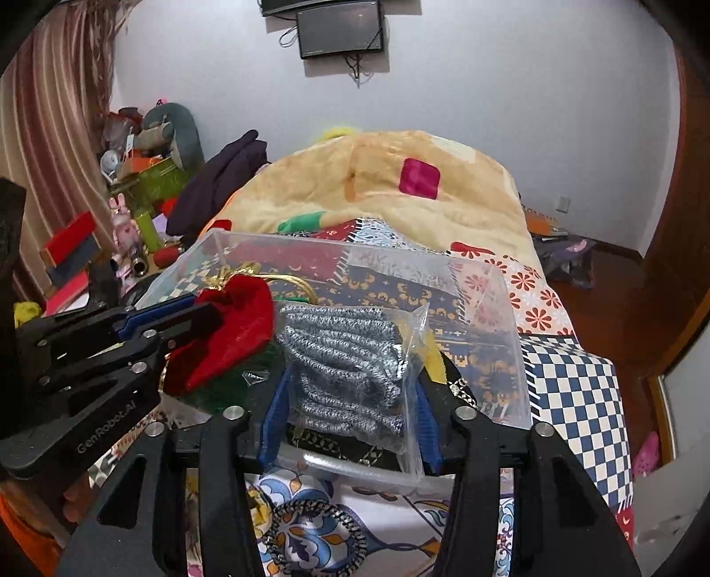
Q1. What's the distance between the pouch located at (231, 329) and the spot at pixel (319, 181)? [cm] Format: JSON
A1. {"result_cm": 51.6}

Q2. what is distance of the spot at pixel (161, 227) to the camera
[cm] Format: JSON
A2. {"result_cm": 88.4}

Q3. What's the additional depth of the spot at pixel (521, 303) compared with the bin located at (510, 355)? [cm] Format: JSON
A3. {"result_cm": 19.5}

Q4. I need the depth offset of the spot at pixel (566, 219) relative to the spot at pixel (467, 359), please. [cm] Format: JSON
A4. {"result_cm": 98.9}

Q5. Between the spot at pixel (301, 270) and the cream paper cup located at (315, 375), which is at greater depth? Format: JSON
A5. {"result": null}

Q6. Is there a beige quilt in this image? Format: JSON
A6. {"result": true}

